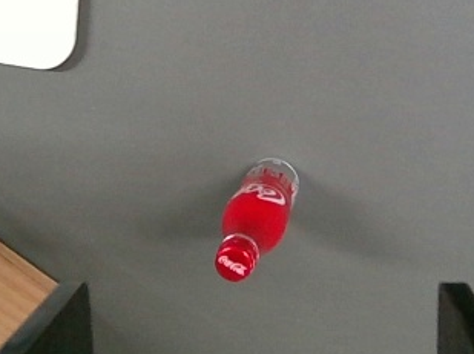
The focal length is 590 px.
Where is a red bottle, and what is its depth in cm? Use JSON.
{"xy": [258, 210], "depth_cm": 47.0}
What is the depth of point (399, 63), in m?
0.57
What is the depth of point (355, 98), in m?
0.58
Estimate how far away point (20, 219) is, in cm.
62.8
